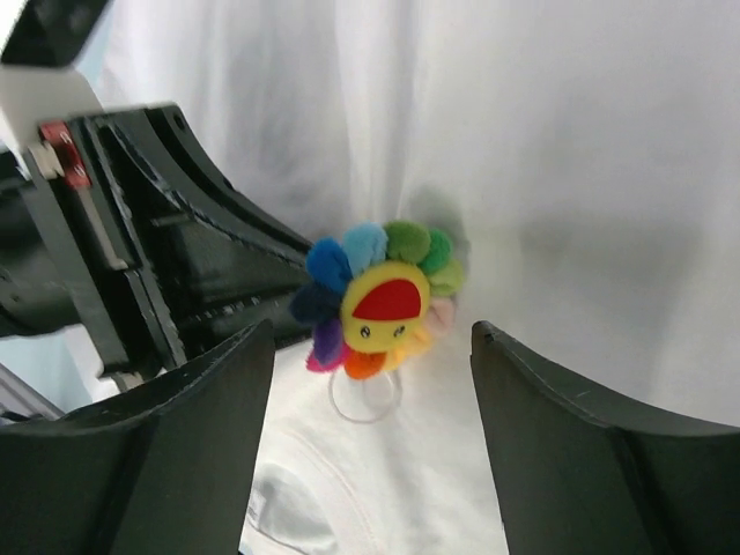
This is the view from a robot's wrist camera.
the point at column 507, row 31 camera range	0.173 m
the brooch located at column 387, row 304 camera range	0.163 m
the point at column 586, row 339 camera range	0.158 m
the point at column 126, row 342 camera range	0.161 m
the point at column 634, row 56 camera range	0.148 m
